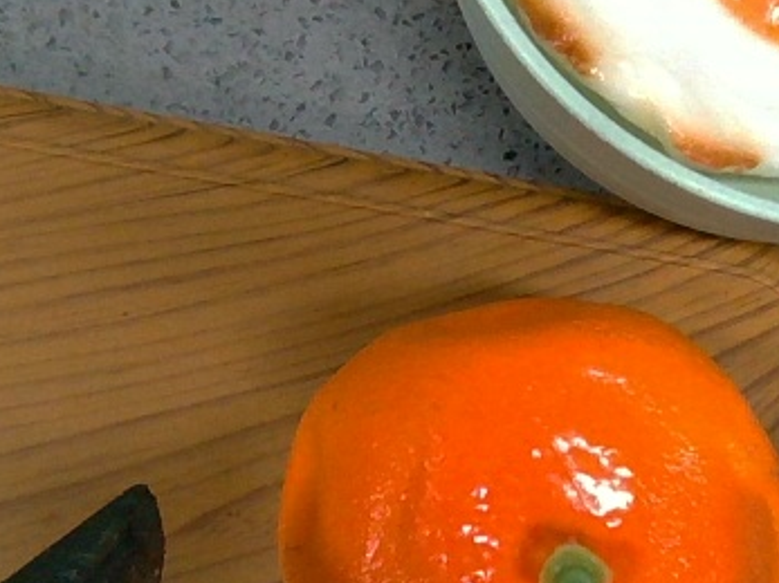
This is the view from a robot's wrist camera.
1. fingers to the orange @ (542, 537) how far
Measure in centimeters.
0.4 centimeters.
